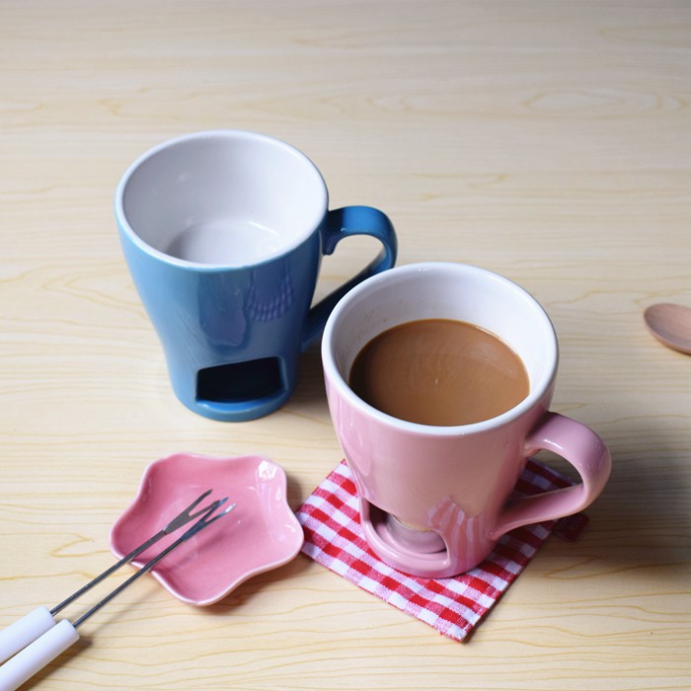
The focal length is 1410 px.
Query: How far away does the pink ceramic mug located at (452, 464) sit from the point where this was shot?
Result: 561 millimetres
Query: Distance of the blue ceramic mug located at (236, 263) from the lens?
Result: 646 millimetres
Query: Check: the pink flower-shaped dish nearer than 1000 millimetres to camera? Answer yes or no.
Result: yes
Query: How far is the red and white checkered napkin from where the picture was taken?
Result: 622 millimetres
